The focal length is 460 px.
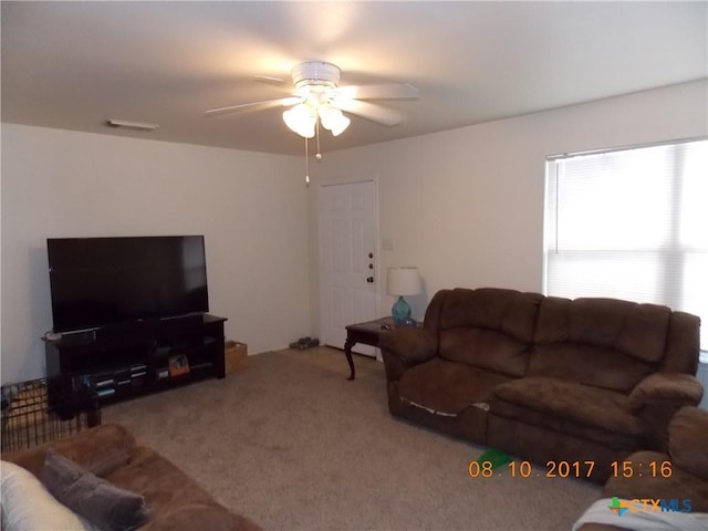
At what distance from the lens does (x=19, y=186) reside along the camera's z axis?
12.7 feet

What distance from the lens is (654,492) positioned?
6.01 feet

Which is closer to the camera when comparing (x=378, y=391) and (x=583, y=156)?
(x=583, y=156)

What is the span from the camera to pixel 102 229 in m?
4.30

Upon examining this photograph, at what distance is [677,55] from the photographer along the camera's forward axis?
248cm

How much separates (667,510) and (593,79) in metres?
2.40

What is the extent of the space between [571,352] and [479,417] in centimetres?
81

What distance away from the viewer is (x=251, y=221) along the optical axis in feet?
17.7

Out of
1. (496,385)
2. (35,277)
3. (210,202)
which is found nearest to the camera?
(496,385)

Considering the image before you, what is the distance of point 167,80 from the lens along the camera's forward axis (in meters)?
2.73

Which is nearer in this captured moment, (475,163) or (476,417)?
(476,417)

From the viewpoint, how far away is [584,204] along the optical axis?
3590 millimetres

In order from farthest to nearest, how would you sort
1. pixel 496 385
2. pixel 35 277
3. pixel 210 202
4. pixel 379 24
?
pixel 210 202
pixel 35 277
pixel 496 385
pixel 379 24

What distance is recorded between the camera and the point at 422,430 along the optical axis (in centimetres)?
338

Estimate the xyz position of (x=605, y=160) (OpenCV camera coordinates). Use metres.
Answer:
(1.89, -0.79, 3.46)

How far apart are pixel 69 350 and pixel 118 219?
4.38 ft

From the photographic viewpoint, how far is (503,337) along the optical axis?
11.7ft

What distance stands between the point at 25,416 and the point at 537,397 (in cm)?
367

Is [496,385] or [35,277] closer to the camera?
[496,385]

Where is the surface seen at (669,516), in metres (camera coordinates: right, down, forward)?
(1.11, 0.88, 1.61)

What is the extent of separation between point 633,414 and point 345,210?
12.0 ft

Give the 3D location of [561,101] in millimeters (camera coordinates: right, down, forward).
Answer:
(1530, -1212, 3385)

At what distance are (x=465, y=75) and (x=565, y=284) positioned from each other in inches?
76.7
